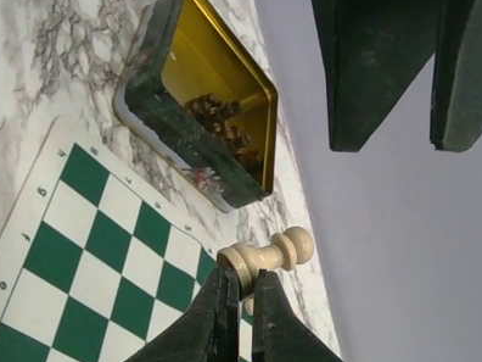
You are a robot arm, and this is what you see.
Q: Could you tell me whether the white square seen at <33, 313> would fit into a gap 2 centimetres wide? Reply YES or NO.
A: NO
Q: I need the actual distance from the small pale beige pawn seen at <247, 259> to the white square seen at <33, 313>, not the on-screen one. (in cm) A rough figure will do.
A: 23 centimetres
Q: The small pale beige pawn seen at <247, 259> and the green-and-white checked board: which is further from the camera?
A: the green-and-white checked board
